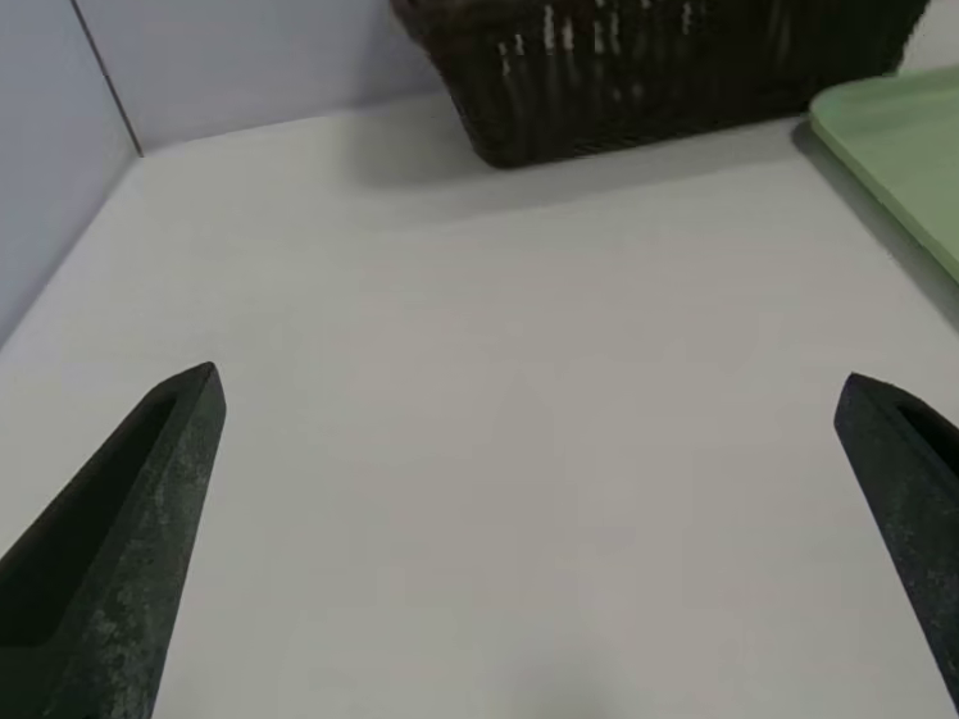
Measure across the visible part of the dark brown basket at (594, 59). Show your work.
Actual size ≈ 24.5 cm
Opposite edges: (432, 59), (899, 59)
Size in pixels = 899 - 432 = 467 px
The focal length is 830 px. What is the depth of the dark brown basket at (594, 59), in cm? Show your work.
Depth = focal length × actual size / size in pixels = 830 × 24.5 / 467 = 43.5 cm
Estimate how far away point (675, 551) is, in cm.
23.8
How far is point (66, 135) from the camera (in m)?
0.523
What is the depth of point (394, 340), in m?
0.350
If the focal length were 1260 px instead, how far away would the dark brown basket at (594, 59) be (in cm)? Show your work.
Depth = focal length × actual size / size in pixels = 1260 × 24.5 / 467 = 66.1 cm
